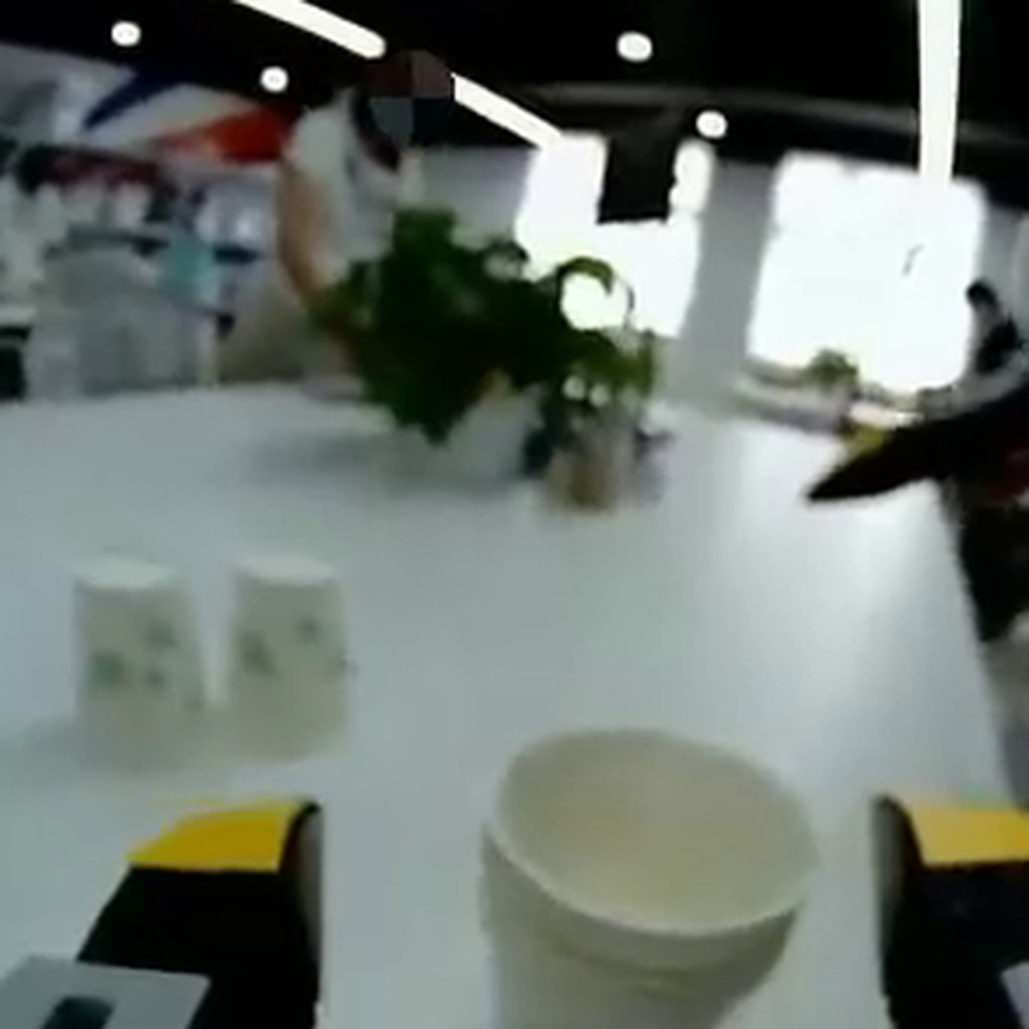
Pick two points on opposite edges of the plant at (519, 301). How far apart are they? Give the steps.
Physical span ≈ 31.5 cm
Edges: (344, 347), (615, 277)
Apparent span = √((615 − 344)² + (347 − 277)²) = 280 px
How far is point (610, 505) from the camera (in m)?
0.836
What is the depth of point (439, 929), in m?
0.227
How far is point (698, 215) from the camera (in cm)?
531.7
